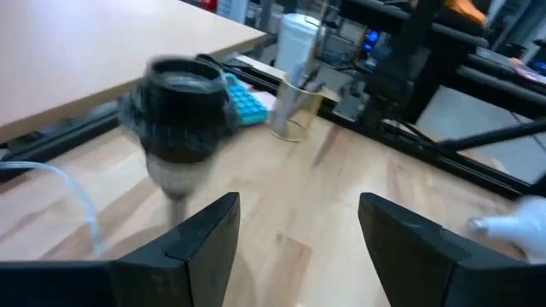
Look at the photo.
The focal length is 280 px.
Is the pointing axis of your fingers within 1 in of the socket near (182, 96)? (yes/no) No
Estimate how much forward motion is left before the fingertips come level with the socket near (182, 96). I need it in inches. 3.4
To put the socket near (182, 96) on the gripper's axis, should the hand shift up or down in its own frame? up
